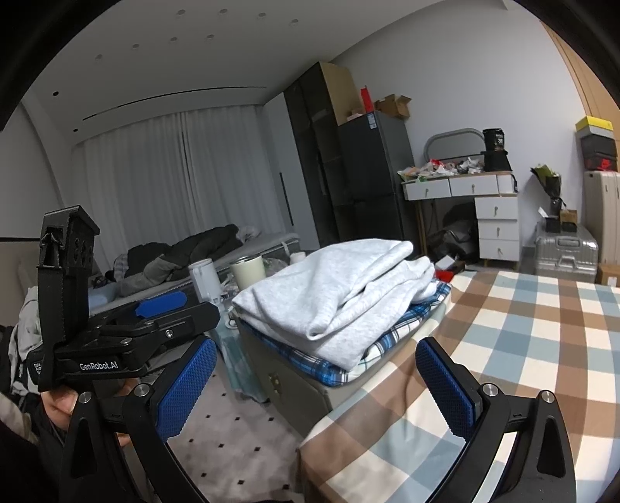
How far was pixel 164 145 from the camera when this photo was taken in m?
2.094

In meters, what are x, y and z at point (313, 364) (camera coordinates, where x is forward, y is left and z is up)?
(0.275, 0.002, -0.121)

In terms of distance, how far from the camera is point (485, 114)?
3.960 feet

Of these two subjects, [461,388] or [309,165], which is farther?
[309,165]

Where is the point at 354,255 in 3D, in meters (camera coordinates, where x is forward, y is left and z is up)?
(0.391, -0.064, 0.016)

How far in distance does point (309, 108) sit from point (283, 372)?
239.8 centimetres

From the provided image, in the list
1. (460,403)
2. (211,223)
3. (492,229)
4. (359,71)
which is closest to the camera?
(460,403)

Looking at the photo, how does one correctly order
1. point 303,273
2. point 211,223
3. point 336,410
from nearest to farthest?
point 336,410
point 303,273
point 211,223

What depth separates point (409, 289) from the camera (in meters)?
0.322

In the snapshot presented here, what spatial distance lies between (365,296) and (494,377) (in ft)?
0.692

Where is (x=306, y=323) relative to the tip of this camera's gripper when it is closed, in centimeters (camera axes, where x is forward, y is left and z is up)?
(12.9, 1.1, -2.7)

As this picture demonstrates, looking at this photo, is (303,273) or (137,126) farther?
(137,126)

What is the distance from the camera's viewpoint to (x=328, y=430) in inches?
9.09

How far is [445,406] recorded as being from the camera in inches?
2.95

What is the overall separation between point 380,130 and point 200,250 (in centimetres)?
155.5

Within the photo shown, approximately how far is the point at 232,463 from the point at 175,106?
10.367 feet

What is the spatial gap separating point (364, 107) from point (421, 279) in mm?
2034

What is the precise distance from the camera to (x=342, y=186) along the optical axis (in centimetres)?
205.8

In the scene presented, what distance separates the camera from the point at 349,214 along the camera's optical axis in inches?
83.48

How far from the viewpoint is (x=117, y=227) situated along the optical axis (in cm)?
194.2

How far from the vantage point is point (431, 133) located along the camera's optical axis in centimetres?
163.4

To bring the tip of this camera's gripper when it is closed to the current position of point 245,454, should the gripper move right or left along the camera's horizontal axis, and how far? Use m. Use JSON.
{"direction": "left", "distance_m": 0.228}

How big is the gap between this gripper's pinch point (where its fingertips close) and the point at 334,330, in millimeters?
140

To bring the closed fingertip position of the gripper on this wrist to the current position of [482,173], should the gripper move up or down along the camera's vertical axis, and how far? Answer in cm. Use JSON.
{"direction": "up", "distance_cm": 62.4}

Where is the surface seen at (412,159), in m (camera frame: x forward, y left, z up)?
(1.807, -0.833, 0.923)

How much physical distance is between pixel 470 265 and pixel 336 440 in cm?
165.7

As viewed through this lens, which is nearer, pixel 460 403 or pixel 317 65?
pixel 460 403
